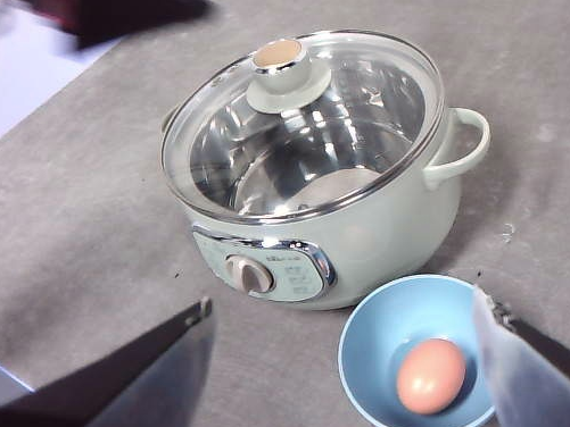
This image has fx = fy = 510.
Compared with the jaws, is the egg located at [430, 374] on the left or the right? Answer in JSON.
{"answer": "right"}

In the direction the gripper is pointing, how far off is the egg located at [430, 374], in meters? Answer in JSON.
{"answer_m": 0.174}

